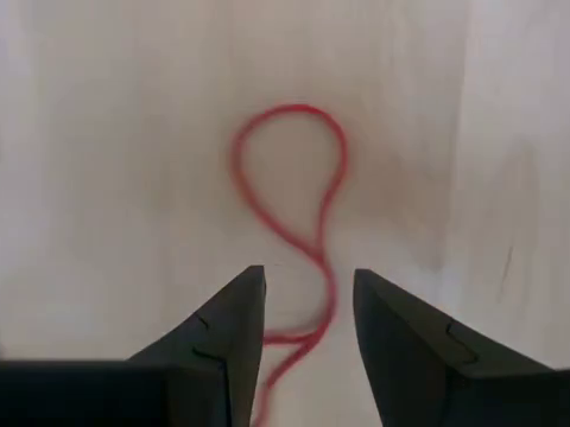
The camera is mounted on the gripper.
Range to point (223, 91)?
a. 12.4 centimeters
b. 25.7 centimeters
a.
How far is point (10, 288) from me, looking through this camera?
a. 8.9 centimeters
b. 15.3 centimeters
b.
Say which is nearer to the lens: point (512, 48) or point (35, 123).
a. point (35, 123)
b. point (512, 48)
b.
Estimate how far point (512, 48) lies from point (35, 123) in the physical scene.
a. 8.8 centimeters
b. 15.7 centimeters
b.
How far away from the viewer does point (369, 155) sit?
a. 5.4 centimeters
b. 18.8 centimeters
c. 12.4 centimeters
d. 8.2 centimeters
c.
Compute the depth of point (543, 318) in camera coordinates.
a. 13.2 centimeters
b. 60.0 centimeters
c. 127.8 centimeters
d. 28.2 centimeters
a.
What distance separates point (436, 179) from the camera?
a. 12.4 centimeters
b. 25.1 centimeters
a.
